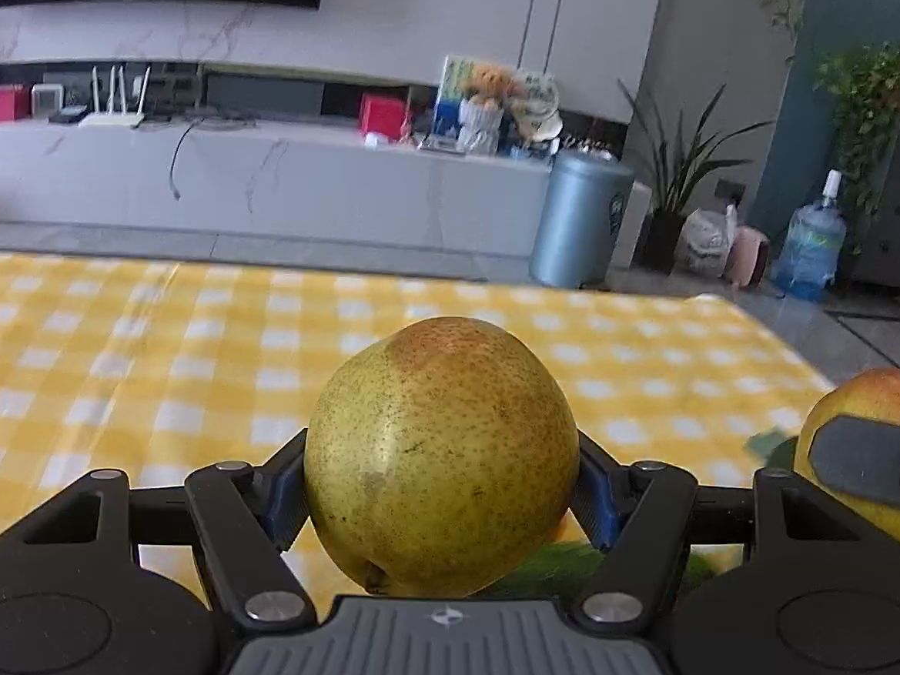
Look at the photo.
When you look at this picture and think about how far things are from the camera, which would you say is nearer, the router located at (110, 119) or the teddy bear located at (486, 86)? The router
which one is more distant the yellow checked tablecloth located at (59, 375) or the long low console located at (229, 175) The long low console
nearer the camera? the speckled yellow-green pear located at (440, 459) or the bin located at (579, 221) The speckled yellow-green pear
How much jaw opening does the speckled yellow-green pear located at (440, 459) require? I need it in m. 0.06 meters
